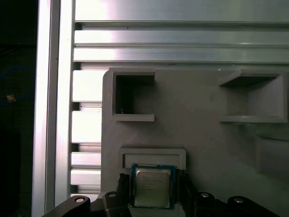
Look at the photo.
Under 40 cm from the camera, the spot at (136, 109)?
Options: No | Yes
Yes
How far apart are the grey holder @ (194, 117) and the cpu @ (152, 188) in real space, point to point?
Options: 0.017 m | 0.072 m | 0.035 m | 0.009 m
0.072 m
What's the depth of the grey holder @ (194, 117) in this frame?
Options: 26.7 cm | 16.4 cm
16.4 cm
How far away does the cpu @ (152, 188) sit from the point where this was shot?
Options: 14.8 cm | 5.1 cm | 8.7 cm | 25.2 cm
14.8 cm
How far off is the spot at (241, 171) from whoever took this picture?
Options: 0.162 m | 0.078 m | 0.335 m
0.162 m
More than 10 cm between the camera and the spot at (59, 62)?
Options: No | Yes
Yes
